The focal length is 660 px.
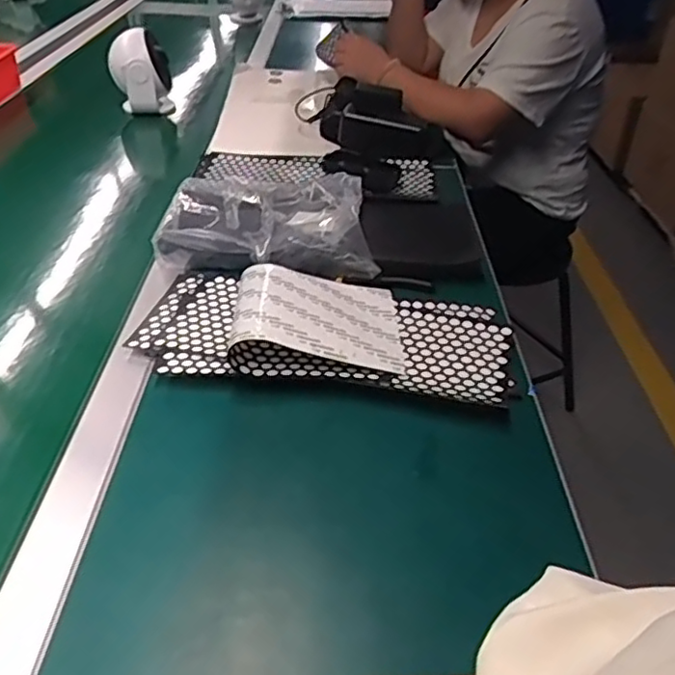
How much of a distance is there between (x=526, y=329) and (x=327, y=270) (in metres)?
1.08

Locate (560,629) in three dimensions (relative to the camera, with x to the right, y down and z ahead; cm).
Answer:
(8.8, 11.5, 26.3)

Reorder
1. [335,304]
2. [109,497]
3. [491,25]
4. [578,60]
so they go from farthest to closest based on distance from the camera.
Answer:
[491,25] → [578,60] → [335,304] → [109,497]

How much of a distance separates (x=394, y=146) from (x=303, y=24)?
1181 mm

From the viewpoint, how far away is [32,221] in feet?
7.24

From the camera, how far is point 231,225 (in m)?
0.72

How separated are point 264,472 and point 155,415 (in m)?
0.11

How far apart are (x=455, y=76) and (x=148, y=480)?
1155 mm

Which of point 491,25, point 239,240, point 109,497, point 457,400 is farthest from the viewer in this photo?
point 491,25

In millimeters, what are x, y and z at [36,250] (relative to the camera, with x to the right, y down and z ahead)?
(-1021, -296, 2249)

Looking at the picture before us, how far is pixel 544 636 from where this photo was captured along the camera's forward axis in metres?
0.26

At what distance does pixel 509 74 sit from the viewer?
43.82 inches

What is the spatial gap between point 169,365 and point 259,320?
0.297 feet

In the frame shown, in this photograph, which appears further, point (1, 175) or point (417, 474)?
point (1, 175)

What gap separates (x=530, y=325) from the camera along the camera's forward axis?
1.67m

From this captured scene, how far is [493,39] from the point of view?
48.59 inches

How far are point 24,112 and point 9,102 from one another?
3.0 centimetres

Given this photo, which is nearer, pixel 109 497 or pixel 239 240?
pixel 109 497

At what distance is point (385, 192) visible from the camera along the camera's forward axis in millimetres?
886

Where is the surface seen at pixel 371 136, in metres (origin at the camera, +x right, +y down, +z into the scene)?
(0.052, -0.303, 0.999)

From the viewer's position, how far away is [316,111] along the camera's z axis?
1116 mm

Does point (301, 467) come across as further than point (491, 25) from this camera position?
No

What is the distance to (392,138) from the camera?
0.98 meters
